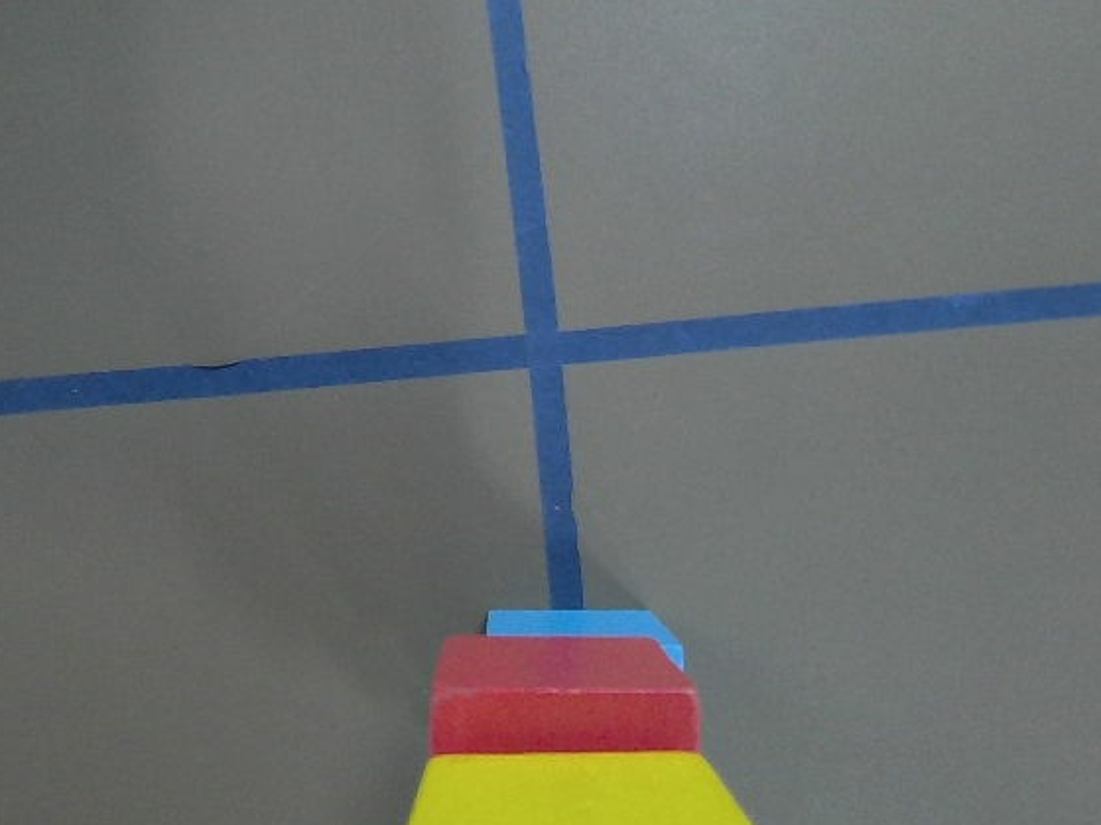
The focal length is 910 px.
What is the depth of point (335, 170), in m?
0.268
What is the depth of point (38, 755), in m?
0.264
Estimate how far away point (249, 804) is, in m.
0.265
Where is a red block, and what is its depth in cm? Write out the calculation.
Location: (566, 694)
Edge pixels: (431, 696), (695, 692)
Size in pixels = √((695 - 431)² + (696 - 692)²) = 264 px
Actual size ≈ 4.9 cm
Distance = focal length × actual size / size in pixels = 910 × 4.9 / 264 = 16.9 cm
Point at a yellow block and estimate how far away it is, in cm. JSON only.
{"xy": [585, 824], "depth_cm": 13.8}
